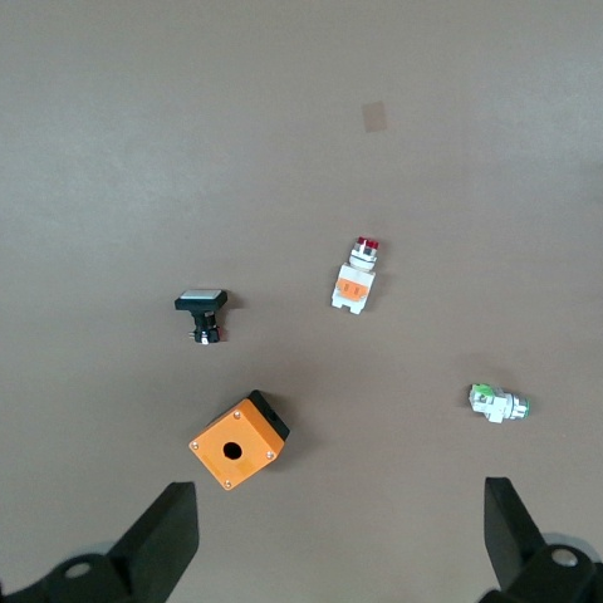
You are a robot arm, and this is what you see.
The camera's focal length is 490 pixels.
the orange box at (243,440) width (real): 97 mm
